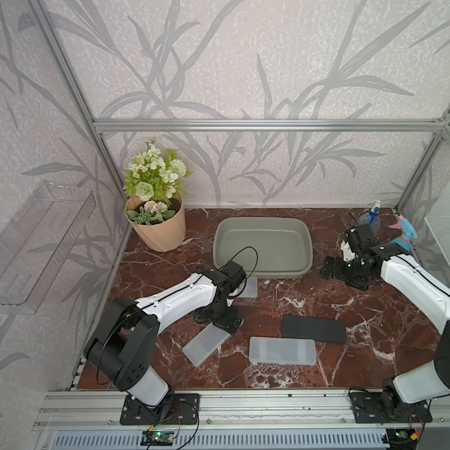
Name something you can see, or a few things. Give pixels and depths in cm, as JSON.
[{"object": "artificial green white flowers", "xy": [153, 179], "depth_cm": 91.9}, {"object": "aluminium front rail", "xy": [101, 410], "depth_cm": 75.9}]
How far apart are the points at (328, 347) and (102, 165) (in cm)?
101.0
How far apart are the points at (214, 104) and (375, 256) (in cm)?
69.1
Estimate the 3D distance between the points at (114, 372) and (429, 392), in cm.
58.0
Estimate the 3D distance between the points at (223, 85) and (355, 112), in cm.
44.8
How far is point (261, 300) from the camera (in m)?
0.959
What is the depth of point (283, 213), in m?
1.218
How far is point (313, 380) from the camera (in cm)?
80.0
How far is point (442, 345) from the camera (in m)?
0.463
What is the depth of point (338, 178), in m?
1.173
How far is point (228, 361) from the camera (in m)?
0.835
